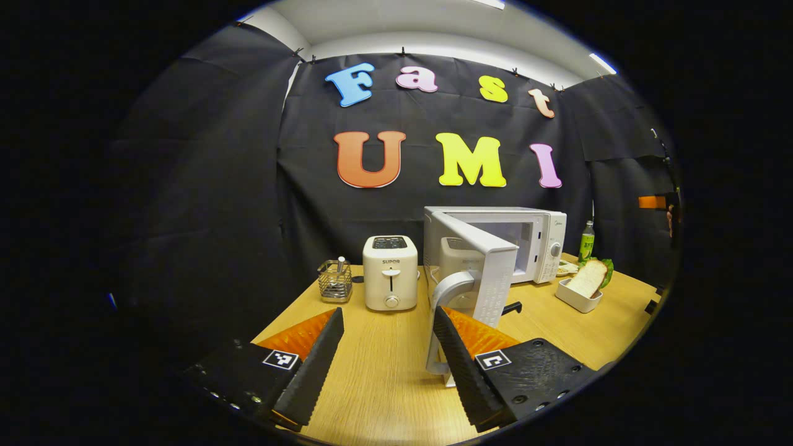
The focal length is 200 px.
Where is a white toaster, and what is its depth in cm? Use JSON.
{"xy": [389, 249], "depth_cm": 44.1}
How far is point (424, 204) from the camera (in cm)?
87.5
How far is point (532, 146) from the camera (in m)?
0.84
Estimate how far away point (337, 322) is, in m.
0.12
